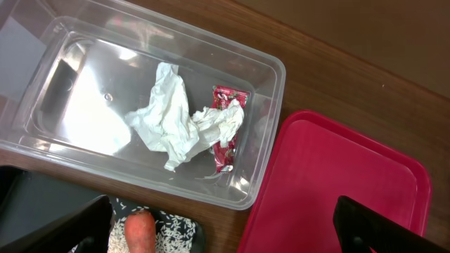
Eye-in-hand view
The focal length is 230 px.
Operator: Gripper pointing at the crumpled tissue at [169, 119] with under 4 cm of offset from its axis? Return a boolean.
Robot: False
